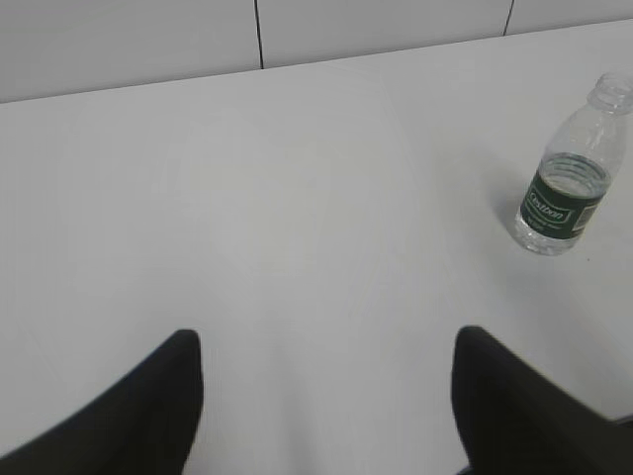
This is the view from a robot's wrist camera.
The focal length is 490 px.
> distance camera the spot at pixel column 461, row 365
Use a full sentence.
The z-distance from the camera to the spot at pixel column 461, row 365 is 11.2 centimetres.
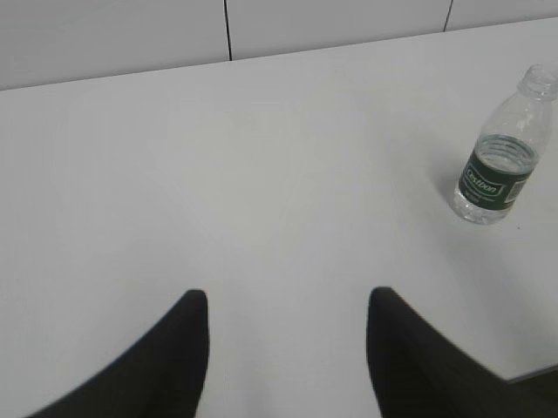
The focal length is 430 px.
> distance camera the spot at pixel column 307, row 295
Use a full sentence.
The z-distance from the camera to the spot at pixel column 307, row 295 is 41.5 centimetres.
